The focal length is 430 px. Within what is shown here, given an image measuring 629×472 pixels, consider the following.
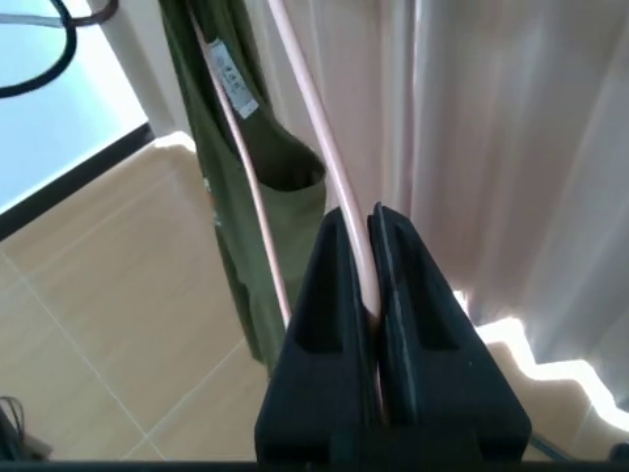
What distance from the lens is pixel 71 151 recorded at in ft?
5.742

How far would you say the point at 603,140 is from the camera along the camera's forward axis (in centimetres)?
58.1

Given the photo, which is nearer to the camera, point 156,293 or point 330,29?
point 330,29

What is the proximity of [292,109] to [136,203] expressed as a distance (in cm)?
87.7

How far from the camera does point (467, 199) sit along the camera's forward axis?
82.9 centimetres

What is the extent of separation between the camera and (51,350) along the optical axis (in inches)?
52.06

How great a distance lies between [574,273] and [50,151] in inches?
71.65

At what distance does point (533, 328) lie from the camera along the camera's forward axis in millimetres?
1000

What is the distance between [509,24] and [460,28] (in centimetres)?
6.3

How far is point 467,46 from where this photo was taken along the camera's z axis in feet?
1.964

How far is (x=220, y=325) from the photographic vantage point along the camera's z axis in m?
1.227

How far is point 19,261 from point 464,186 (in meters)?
1.559

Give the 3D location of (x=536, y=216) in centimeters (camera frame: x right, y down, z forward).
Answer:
(39.8, -3.4, 74.1)

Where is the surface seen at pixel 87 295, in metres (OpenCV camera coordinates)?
(-0.735, 0.194, 1.411)

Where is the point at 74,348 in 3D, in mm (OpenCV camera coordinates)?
(-723, 339, 1310)

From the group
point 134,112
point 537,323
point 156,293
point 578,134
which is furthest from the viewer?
point 134,112

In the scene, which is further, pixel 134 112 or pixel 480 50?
pixel 134 112

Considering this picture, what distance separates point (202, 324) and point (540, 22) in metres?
1.079

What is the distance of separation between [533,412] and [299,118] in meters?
0.864

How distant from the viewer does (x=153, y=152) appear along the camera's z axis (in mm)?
1761

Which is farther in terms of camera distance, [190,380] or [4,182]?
[4,182]

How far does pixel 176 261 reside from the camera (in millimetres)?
1402

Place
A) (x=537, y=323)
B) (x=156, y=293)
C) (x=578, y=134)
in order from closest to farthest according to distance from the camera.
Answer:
(x=578, y=134) → (x=537, y=323) → (x=156, y=293)
